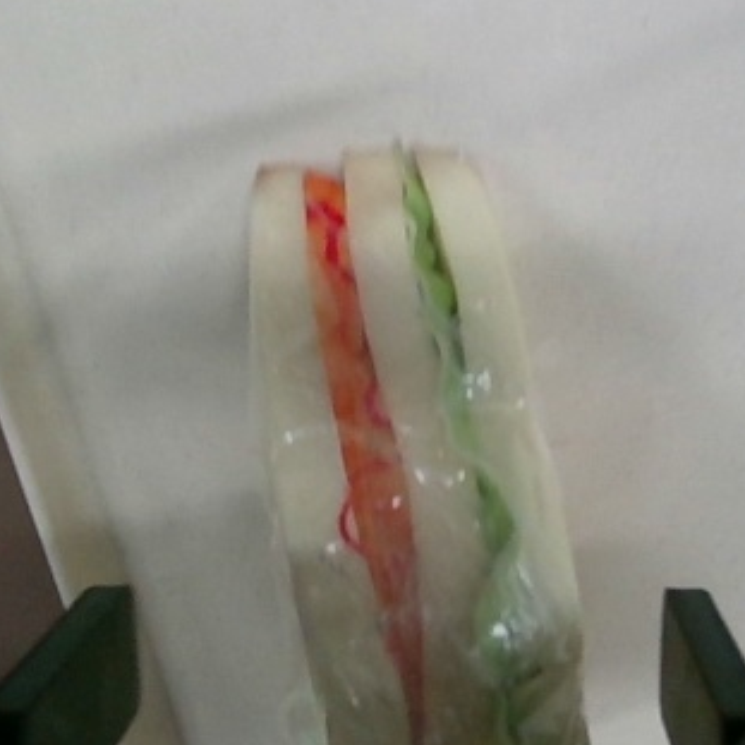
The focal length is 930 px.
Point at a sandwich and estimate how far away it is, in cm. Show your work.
Position in the image: (418, 516)
Opposite edges: (280, 540), (560, 497)
Size in the image = sqrt((560 - 280)^2 + (540 - 497)^2) = 283 px
True size ≈ 4.7 cm
Depth = focal length * true size / size in the image = 930 * 4.7 / 283 = 15.4 cm
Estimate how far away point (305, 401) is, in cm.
15.7
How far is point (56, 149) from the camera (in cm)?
20.4
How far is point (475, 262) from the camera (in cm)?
16.1
